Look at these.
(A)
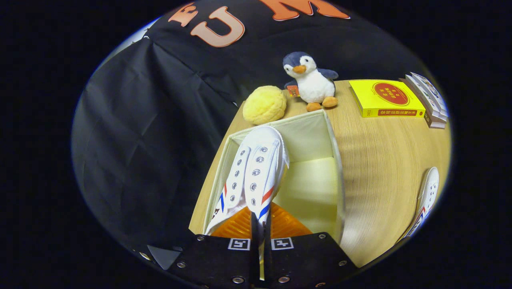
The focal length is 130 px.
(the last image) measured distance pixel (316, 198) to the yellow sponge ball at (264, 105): 36.8 cm
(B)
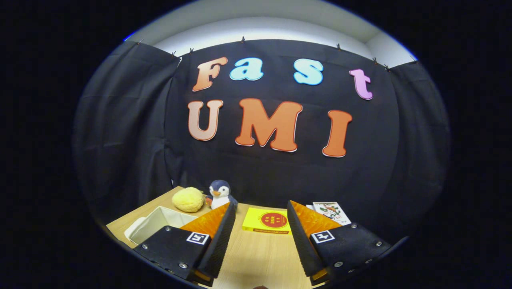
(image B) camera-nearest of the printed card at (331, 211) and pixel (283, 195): the printed card at (331, 211)
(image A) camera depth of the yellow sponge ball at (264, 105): 43.5 cm
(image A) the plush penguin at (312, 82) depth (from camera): 34.2 cm
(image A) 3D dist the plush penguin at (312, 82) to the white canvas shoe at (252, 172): 38.2 cm
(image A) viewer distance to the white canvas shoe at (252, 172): 14.5 cm
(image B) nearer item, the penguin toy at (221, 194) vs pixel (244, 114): the penguin toy at (221, 194)
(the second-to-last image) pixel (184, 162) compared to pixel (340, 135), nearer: pixel (340, 135)
